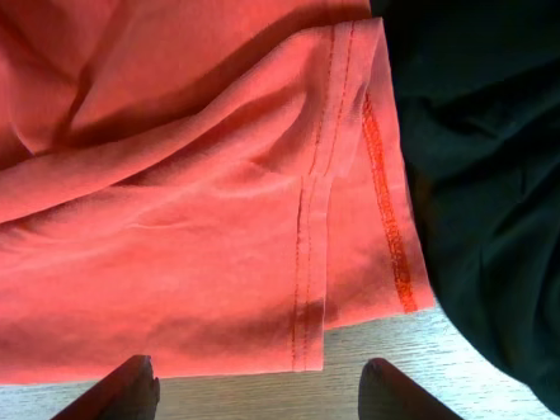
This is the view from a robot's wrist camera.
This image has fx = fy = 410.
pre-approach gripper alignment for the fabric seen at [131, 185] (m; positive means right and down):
(-0.05, -0.02)
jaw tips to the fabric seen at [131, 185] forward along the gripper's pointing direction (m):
0.09
